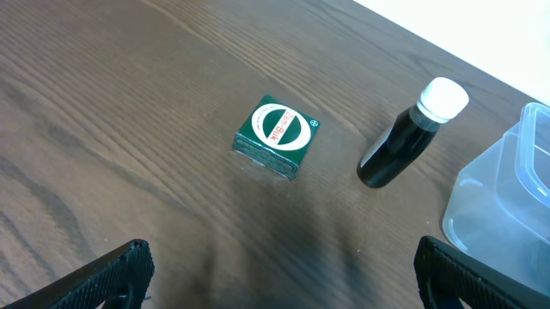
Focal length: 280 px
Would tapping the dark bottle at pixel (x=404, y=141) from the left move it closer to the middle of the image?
No.

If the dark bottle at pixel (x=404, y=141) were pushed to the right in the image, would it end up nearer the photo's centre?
No.

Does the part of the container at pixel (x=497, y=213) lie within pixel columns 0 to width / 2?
No.

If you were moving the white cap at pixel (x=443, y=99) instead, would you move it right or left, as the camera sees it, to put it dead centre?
Left.

